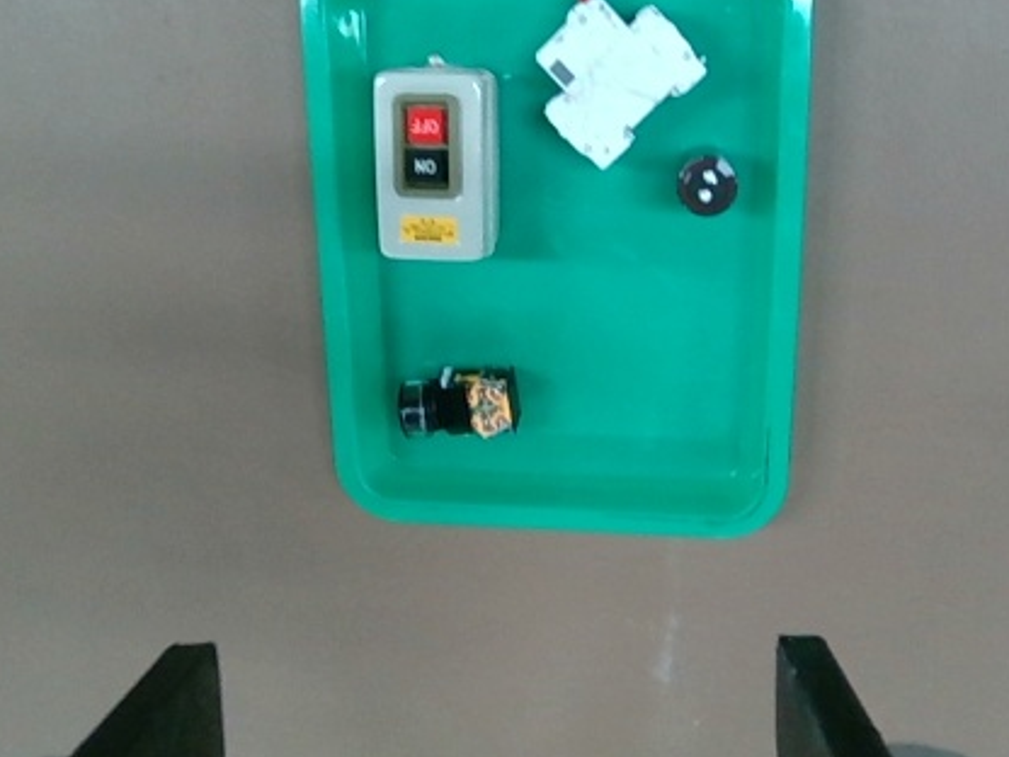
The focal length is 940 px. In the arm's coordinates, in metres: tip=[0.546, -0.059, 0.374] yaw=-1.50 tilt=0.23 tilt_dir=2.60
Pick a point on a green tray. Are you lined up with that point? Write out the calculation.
Green tray: at (753, 437)
Going straight down, the gripper lands at: (636, 225)
Error right in the image ≈ 0.069 m
Error up in the image ≈ -0.122 m
Image right, in the arm's axes = (cos(yaw), sin(yaw)) = (cos(-1.50), sin(-1.50)) = (0.071, -0.997)
Image up, in the arm's axes = (-sin(yaw), cos(yaw)) = (0.997, 0.071)
Move = error right × image right + error up × image up = 0.069 × (0.071, -0.997) + (-0.122) × (0.997, 0.071) = (-0.117, -0.077) m
Goal = tip + move = (0.546, -0.059) + (-0.117, -0.077) = (0.429, -0.136) m
Length of the move = √((-0.117)² + (-0.077)²) = 0.140 m
Lined up (within 0.02 m)? 0.140 ≥ 0.02, so no
